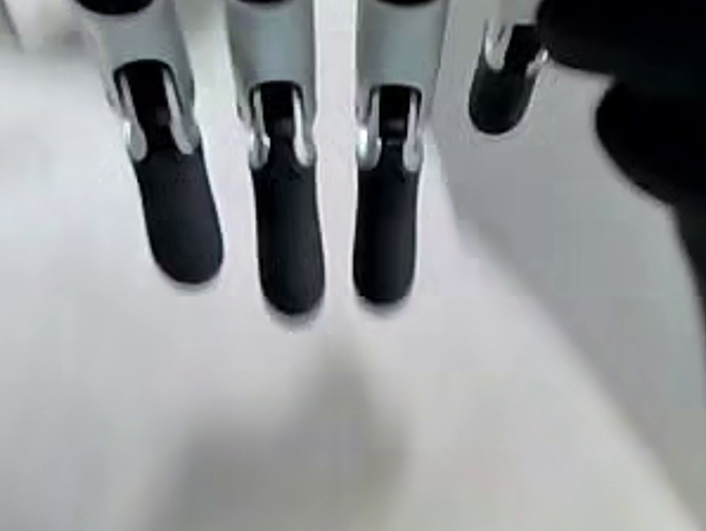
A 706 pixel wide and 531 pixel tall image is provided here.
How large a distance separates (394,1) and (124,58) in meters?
0.046

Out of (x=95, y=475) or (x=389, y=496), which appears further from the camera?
(x=389, y=496)

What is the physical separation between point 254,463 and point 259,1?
27.7 cm

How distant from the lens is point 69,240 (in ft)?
1.081

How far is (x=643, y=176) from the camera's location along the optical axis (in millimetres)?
70

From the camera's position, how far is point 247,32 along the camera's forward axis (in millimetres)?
134

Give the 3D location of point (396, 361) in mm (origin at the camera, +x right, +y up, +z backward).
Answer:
(25, -54, -410)

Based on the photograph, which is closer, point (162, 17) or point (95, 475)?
point (162, 17)

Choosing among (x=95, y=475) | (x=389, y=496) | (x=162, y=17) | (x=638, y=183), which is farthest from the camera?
(x=389, y=496)

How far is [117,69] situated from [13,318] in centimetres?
21.3

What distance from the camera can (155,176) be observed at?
0.486 ft

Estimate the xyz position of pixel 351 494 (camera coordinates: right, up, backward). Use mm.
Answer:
(0, -129, -410)

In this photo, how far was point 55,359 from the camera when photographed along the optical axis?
1.020 feet

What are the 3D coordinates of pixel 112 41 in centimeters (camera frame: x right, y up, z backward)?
(-3.9, 3.6, -12.3)

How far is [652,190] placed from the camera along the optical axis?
0.230 feet

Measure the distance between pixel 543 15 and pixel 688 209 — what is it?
2.2 centimetres

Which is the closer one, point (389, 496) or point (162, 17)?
point (162, 17)

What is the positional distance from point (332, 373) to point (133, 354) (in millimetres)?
104

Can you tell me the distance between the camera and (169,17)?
12.8 cm

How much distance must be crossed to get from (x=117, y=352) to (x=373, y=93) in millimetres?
216

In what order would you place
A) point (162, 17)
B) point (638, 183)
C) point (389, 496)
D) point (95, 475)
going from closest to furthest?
point (638, 183) < point (162, 17) < point (95, 475) < point (389, 496)

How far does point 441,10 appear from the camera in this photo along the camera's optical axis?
136 millimetres

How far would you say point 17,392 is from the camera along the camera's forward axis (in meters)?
0.306
